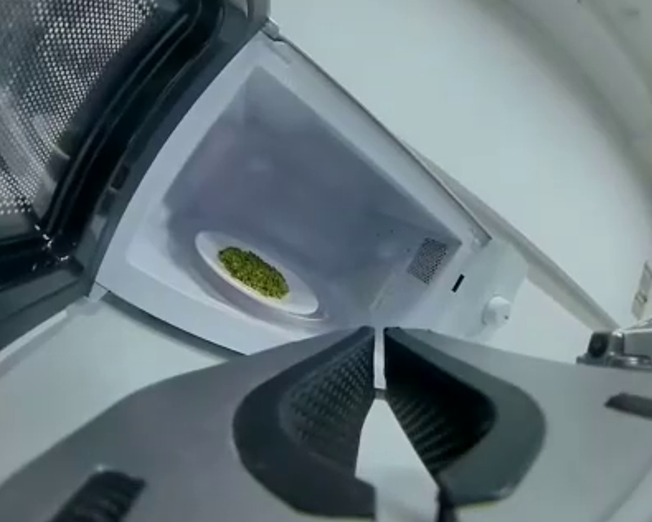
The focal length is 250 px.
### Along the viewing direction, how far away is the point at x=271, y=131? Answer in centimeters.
Its depth is about 37 centimeters.

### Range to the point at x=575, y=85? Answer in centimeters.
About 102 centimeters from the camera.

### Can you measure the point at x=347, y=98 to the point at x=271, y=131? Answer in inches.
Around 9 inches, point to point.

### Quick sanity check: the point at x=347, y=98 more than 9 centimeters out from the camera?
Yes.

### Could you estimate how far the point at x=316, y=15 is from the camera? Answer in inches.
About 40 inches.

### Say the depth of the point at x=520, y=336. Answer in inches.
Estimated at 56 inches.

